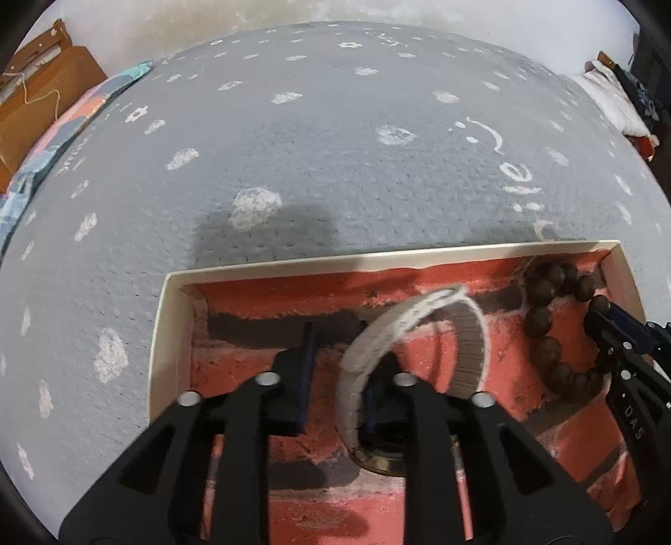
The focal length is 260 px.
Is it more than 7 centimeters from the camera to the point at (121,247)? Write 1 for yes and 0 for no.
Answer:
1
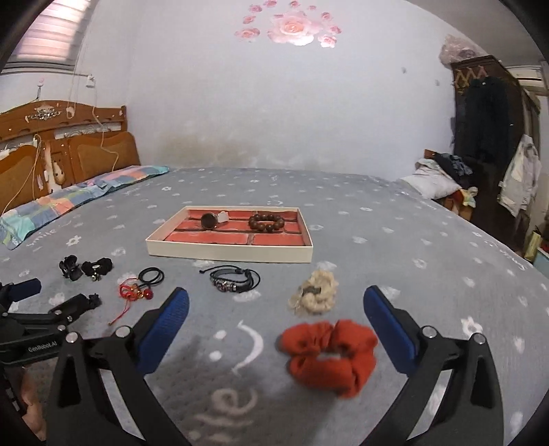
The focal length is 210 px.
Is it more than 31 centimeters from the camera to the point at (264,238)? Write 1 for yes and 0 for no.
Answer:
1
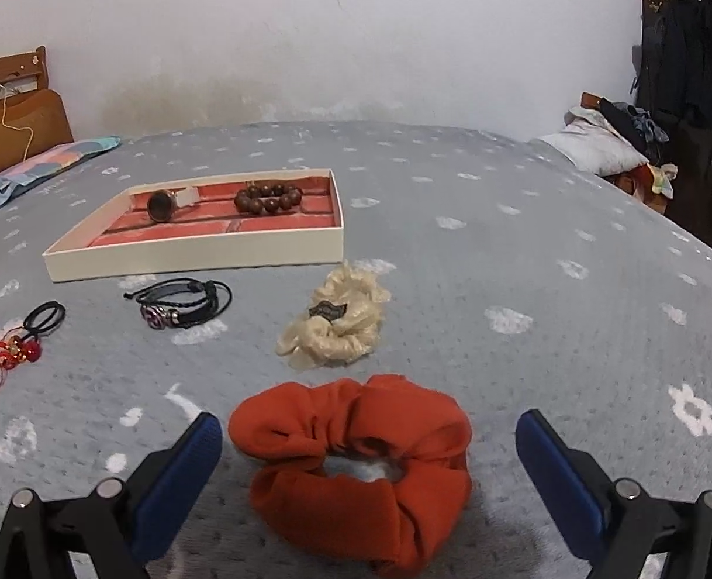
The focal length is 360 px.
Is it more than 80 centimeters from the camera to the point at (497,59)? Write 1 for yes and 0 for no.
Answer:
1
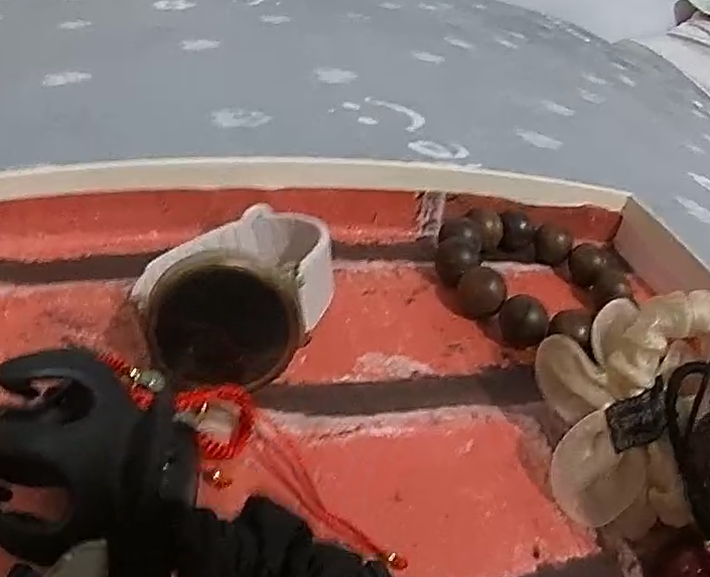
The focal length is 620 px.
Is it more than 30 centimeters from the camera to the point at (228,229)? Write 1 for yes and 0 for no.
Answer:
0
